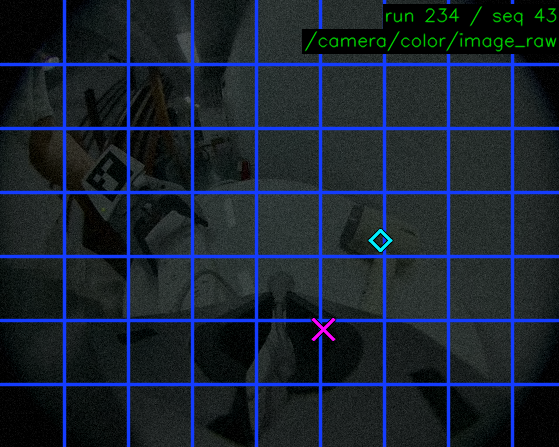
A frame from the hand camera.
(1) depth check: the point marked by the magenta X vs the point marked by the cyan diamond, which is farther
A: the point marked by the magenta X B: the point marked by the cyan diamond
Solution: B
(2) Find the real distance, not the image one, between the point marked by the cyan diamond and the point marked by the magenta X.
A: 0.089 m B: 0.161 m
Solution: B
